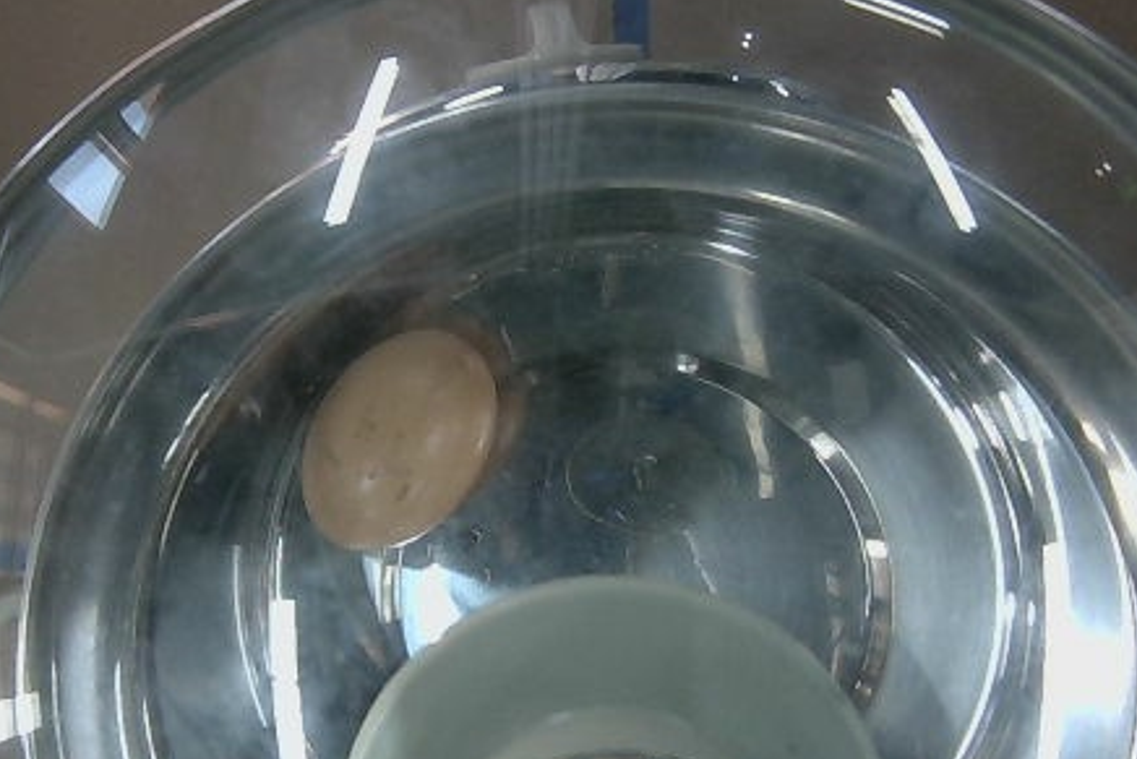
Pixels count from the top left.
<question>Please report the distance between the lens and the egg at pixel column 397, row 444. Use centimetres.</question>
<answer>27.3 cm.</answer>
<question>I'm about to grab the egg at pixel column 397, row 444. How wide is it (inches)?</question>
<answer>2.2 in.</answer>
